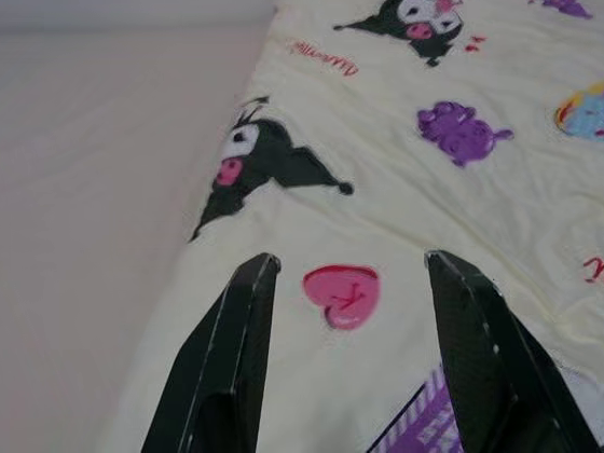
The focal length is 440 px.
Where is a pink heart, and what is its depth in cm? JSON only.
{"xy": [341, 294], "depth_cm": 38.7}
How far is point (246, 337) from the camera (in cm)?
7.7
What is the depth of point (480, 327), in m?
0.080
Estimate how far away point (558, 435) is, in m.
0.063
